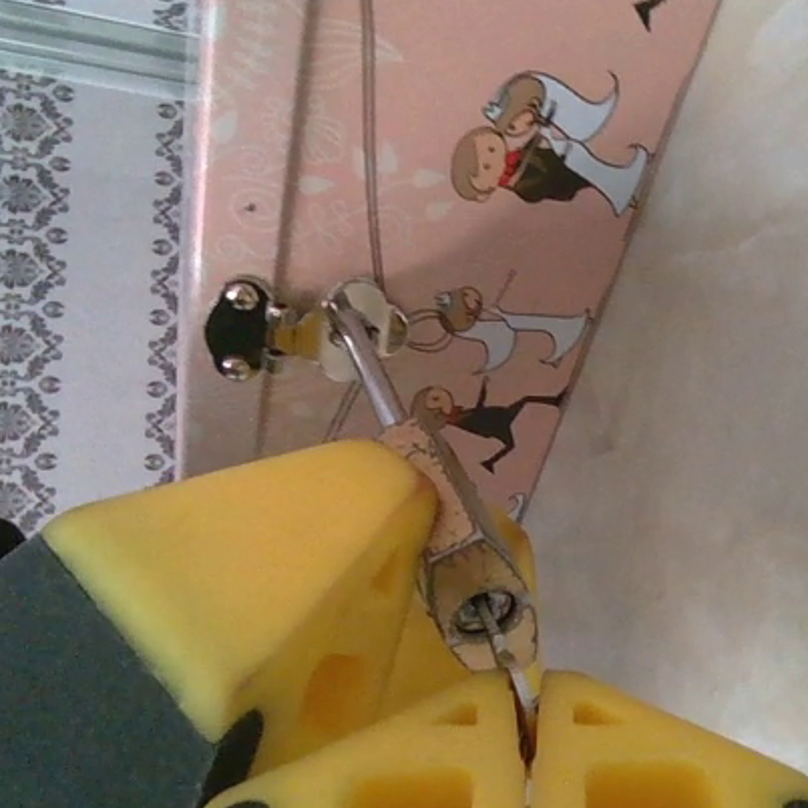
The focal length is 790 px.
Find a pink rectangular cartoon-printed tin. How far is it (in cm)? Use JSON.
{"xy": [535, 49], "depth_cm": 13.3}
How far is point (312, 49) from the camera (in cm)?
12.1
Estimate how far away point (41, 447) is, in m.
0.608
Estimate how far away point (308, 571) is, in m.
0.080
